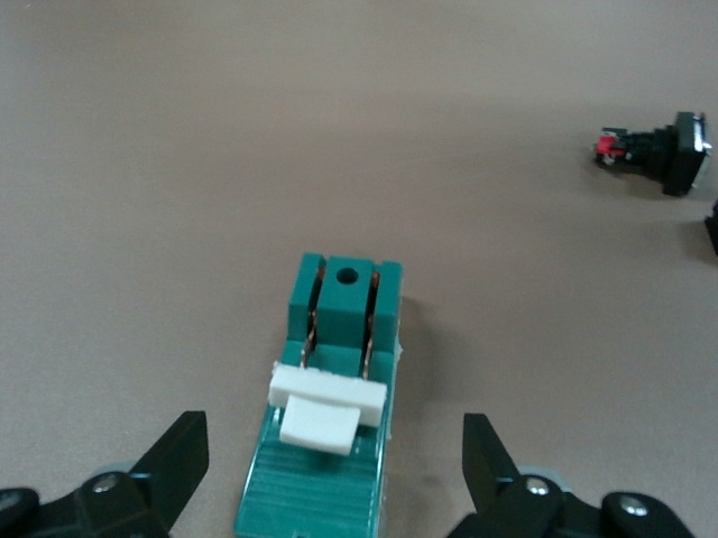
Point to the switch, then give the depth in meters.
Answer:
(338, 315), 0.160 meters

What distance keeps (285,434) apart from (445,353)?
0.313 ft

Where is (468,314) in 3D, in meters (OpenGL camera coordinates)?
(0.053, -0.020, -0.217)

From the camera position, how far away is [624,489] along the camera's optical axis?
16.3 centimetres

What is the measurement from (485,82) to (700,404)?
0.983 feet

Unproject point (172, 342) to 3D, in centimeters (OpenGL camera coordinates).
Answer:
(-9.0, -3.3, -20.5)

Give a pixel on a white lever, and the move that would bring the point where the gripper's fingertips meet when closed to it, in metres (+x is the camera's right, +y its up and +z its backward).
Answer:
[323,405], offset (-0.002, 0.021, 0.027)

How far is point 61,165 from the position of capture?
298 millimetres

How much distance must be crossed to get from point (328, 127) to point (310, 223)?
108mm

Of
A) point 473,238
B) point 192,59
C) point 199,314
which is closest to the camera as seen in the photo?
point 199,314

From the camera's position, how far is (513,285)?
229 millimetres

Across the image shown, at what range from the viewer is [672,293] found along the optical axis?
0.226 meters

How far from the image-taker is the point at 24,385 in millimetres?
190

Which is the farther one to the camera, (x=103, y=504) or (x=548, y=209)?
(x=548, y=209)

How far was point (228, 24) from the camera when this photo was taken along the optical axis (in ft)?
1.532

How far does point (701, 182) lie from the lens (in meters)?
0.288

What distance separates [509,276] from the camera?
234mm

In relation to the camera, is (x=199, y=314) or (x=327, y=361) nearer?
(x=327, y=361)

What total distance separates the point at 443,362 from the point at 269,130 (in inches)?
8.82
